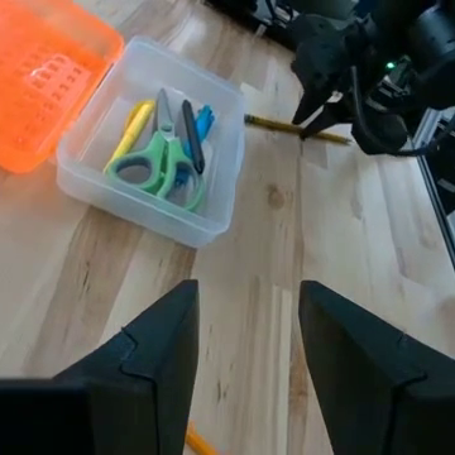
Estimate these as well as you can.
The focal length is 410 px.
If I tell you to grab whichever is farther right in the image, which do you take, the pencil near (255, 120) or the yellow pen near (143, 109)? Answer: the pencil
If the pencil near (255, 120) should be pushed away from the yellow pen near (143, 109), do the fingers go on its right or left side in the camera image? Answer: left
